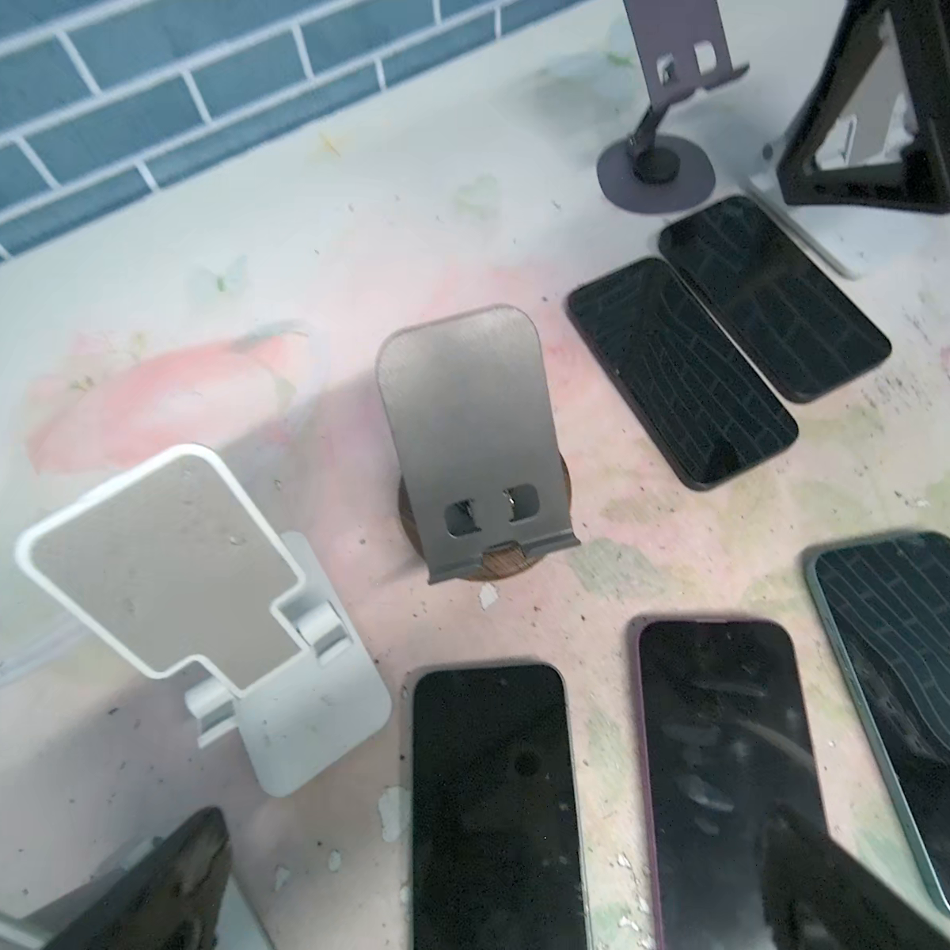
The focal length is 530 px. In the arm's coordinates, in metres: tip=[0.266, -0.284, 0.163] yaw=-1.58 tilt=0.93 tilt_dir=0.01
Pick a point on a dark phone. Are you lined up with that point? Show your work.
Dark phone: pixel (495, 796)
Going straight down, the gripper lands at: (502, 799)
Gap right in the image ≈ -0.003 m
Gap up in the image ≈ 0.001 m
Image right, in the arm's axes = (cos(yaw), sin(yaw)) = (cos(-1.58), sin(-1.58)) = (-0.009, -1.000)
Image up, in the arm's axes = (-sin(yaw), cos(yaw)) = (1.000, -0.009)
Move = gap right · image right + gap up · image up = -0.003 · (-0.009, -1.000) + 0.001 · (1.000, -0.009) = (0.001, 0.003) m
New position = tip + move = (0.266, -0.284) + (0.001, 0.003) = (0.267, -0.281) m
Distance to move = √(0.001² + 0.003²) = 0.003 m
Lined up (within 0.02 m)? 0.003 < 0.02, so yes
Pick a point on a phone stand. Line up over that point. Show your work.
Phone stand: pixel (162, 559)
Going straight down, the gripper lands at: (502, 799)
Gap right in the image ≈ -0.111 m
Gap up in the image ≈ 0.067 m
Image right, in the arm's axes = (cos(yaw), sin(yaw)) = (cos(-1.58), sin(-1.58)) = (-0.009, -1.000)
Image up, in the arm's axes = (-sin(yaw), cos(yaw)) = (1.000, -0.009)
Move = gap right · image right + gap up · image up = -0.111 · (-0.009, -1.000) + 0.067 · (1.000, -0.009) = (0.068, 0.110) m
New position = tip + move = (0.266, -0.284) + (0.068, 0.110) = (0.334, -0.174) m
Distance to move = √(0.068² + 0.110²) = 0.129 m
Lined up already (within 0.02 m)? 0.129 ≥ 0.02, so no
